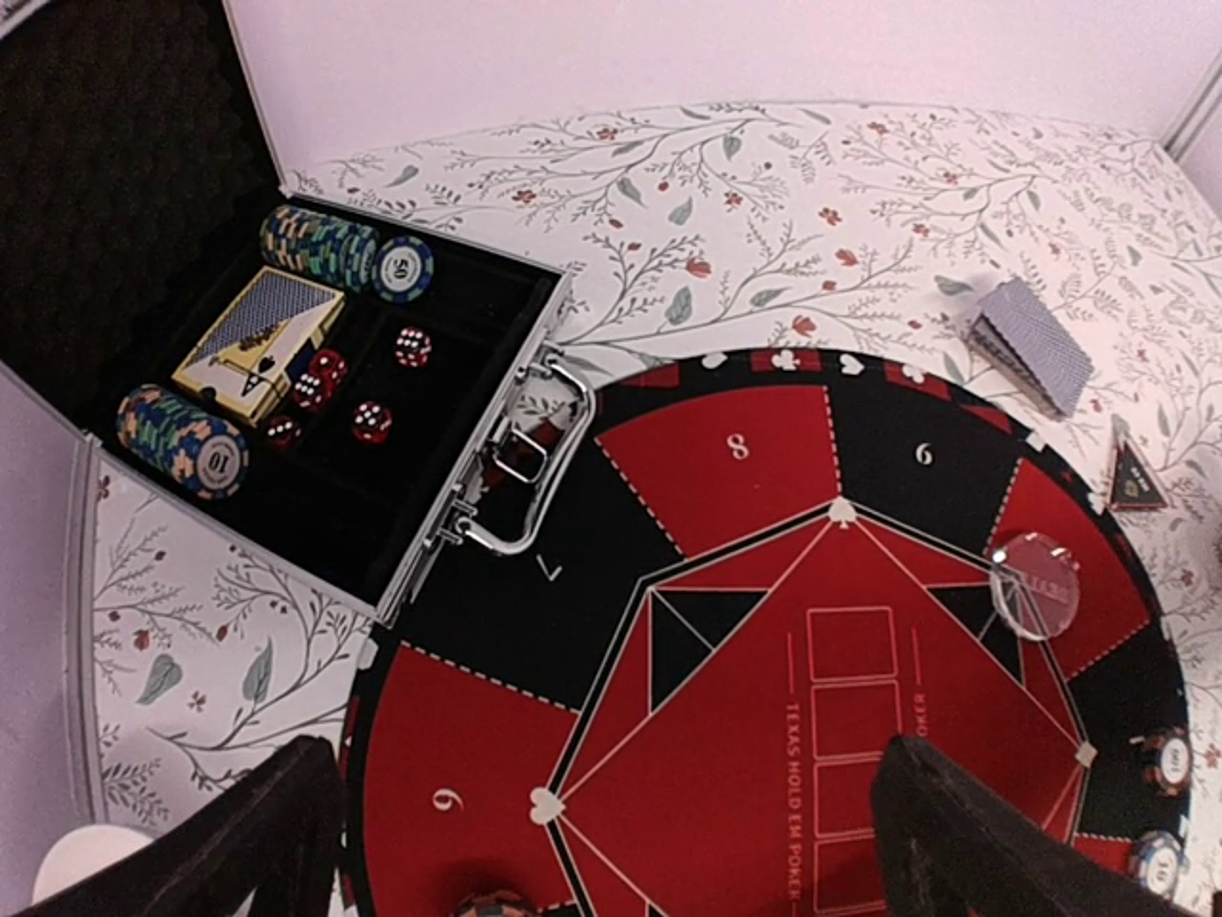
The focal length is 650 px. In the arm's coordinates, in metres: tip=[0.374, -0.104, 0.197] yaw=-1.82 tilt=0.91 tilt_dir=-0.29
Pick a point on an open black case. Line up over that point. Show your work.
Open black case: pixel (113, 213)
Where the gripper would land: (583, 764)
Offset right in the picture ~ -0.247 m
Offset up in the picture ~ 0.223 m
Picture right, in the arm's axes = (cos(yaw), sin(yaw)) = (cos(-1.82), sin(-1.82)) = (-0.247, -0.969)
Picture up, in the arm's axes = (-sin(yaw), cos(yaw)) = (0.969, -0.247)
Move = offset right * picture right + offset up * picture up = -0.247 * (-0.247, -0.969) + 0.223 * (0.969, -0.247) = (0.277, 0.184) m
New position = tip + move = (0.374, -0.104) + (0.277, 0.184) = (0.651, 0.080) m
Distance to move = sqrt(0.277**2 + 0.184**2) = 0.333 m
Lined up already (within 0.02 m)? 0.333 >= 0.02, so no
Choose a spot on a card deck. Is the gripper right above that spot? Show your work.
Card deck: pixel (1032, 344)
Where the gripper would land: (583, 764)
Offset right in the picture ~ 0.278 m
Offset up in the picture ~ 0.221 m
Picture right, in the arm's axes = (cos(yaw), sin(yaw)) = (cos(-1.82), sin(-1.82)) = (-0.247, -0.969)
Picture up, in the arm's axes = (-sin(yaw), cos(yaw)) = (0.969, -0.247)
Move = offset right * picture right + offset up * picture up = 0.278 * (-0.247, -0.969) + 0.221 * (0.969, -0.247) = (0.145, -0.324) m
New position = tip + move = (0.374, -0.104) + (0.145, -0.324) = (0.519, -0.428) m
Distance to move = sqrt(0.145**2 + (-0.324)**2) = 0.355 m
Lined up (within 0.02 m)? 0.355 >= 0.02, so no
